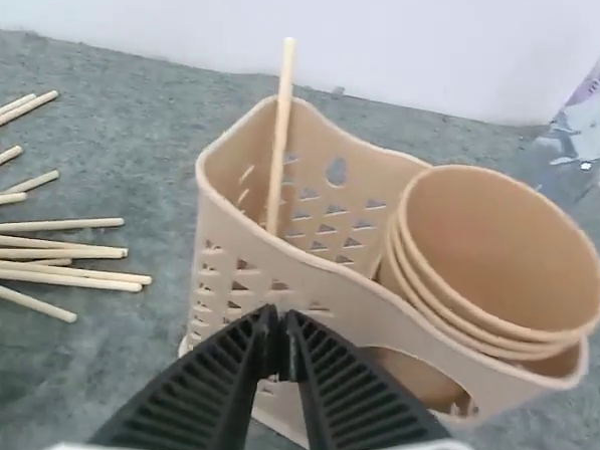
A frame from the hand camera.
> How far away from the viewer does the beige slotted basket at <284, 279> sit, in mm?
The beige slotted basket at <284, 279> sits about 170 millimetres away.
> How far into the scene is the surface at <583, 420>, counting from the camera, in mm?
Its depth is about 311 millimetres.
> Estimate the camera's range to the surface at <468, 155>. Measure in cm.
Close to 49.3 centimetres.
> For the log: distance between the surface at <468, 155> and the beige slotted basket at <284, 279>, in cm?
Roughly 38.6 centimetres.
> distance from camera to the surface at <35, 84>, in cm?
Approximately 37.9 centimetres.
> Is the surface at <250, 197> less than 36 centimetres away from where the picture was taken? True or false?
true
